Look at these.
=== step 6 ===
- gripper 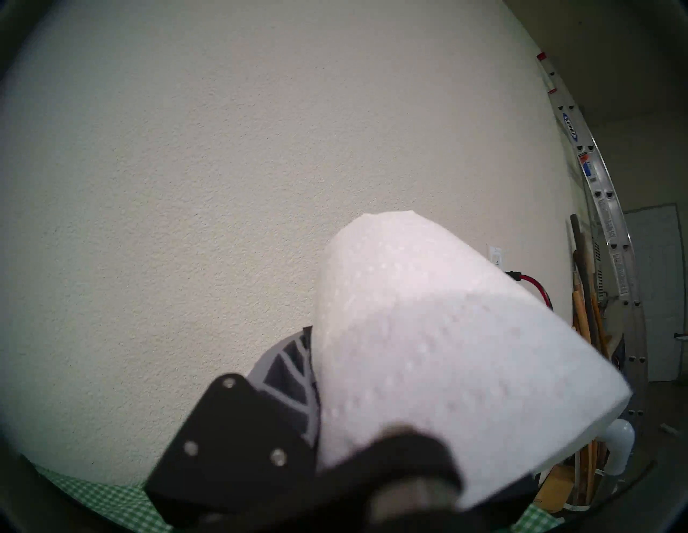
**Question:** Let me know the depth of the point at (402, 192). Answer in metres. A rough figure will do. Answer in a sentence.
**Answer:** It's about 0.46 m away.

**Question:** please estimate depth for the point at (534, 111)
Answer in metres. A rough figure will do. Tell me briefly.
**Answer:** Close to 1.08 m.

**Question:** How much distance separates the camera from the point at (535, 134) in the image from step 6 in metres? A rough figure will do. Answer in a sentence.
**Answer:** I'd estimate 1.00 m.

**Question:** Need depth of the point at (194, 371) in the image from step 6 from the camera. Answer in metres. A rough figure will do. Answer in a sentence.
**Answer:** It's 0.25 m away.

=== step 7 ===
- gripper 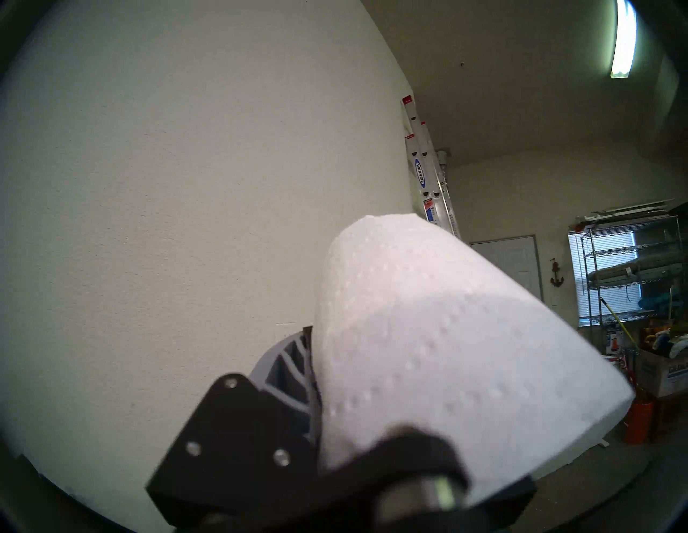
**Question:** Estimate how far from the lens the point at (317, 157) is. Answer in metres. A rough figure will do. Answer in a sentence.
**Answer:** I'd estimate 0.81 m.

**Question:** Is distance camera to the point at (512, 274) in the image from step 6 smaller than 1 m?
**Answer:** Yes

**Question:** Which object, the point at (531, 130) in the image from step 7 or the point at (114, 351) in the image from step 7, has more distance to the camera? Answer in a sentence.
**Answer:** The farther one is the point at (531, 130) in the image from step 7.

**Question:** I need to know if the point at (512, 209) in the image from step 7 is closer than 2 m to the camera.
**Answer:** No

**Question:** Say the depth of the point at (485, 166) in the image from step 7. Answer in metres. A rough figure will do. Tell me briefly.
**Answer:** 3.53 m, roughly.

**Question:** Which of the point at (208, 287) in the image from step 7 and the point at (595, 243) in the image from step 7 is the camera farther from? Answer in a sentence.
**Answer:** It would be the point at (595, 243) in the image from step 7.

